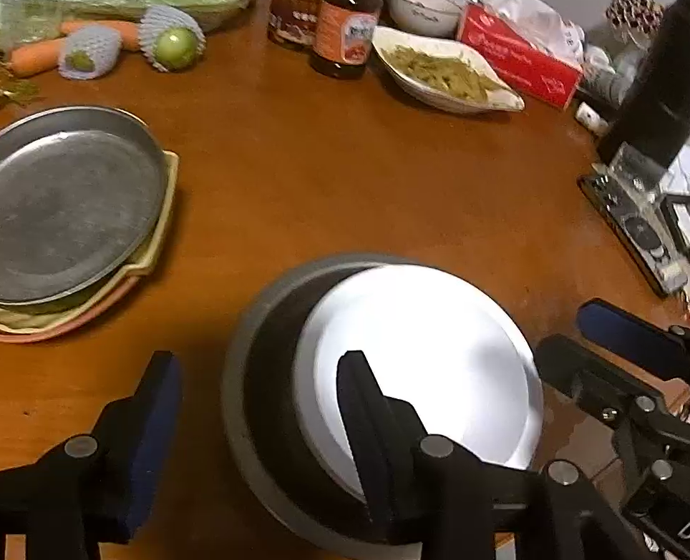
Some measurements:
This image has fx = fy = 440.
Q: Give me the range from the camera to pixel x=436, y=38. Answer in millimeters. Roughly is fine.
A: 541mm
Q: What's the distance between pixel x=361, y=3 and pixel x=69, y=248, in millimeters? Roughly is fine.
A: 344mm
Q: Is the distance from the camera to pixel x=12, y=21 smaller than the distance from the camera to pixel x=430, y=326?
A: no
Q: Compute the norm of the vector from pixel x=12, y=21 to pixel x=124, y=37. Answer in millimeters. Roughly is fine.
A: 129mm
